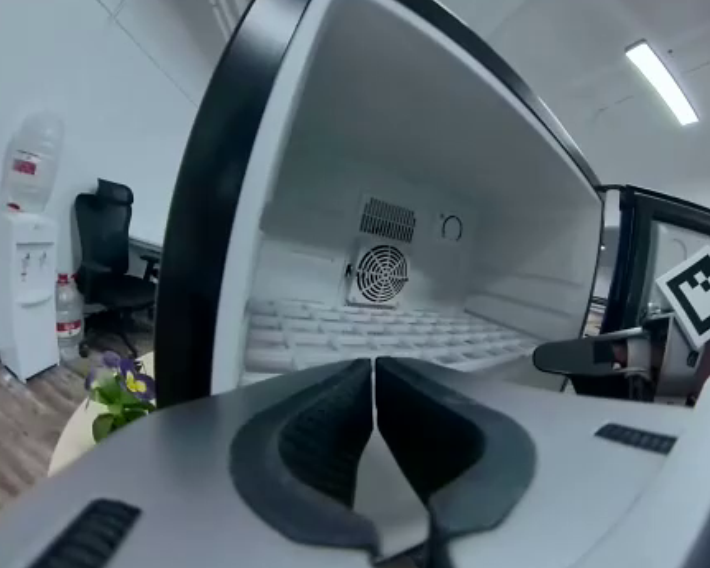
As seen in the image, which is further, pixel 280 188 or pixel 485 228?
pixel 485 228

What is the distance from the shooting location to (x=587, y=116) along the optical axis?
7.675 ft

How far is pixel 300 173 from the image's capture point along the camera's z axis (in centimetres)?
27.0

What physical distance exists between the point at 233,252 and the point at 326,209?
0.755 ft

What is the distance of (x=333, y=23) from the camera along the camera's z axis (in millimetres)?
85

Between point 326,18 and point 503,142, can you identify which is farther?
point 503,142

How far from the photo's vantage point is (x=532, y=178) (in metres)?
0.217

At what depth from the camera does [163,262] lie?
0.072 metres

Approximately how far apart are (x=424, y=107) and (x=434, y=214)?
0.230 metres

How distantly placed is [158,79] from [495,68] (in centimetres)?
268.4

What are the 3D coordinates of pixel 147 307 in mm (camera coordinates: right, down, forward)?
(-1390, 203, 1444)

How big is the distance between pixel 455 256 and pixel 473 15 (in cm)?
323.7

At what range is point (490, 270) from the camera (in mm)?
377

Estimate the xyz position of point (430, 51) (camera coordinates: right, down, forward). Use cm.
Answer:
(4.0, -12.5, 9.6)

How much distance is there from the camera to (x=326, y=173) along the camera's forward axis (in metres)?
0.284

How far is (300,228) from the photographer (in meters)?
0.289

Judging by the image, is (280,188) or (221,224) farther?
(280,188)

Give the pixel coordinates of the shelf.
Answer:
[387,331]

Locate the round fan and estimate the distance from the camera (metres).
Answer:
(374,275), 0.333 metres
